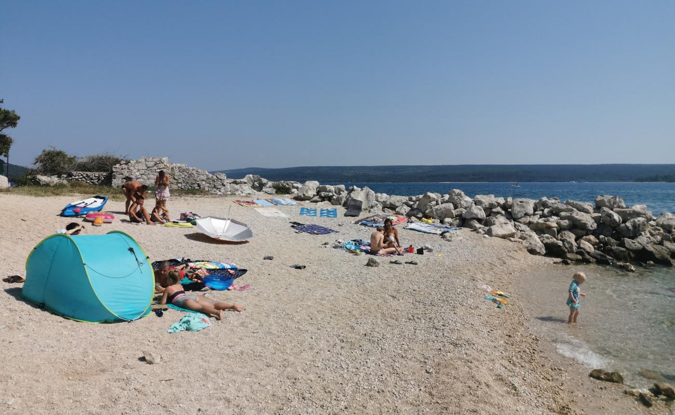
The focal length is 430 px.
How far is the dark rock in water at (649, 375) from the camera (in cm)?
634.4
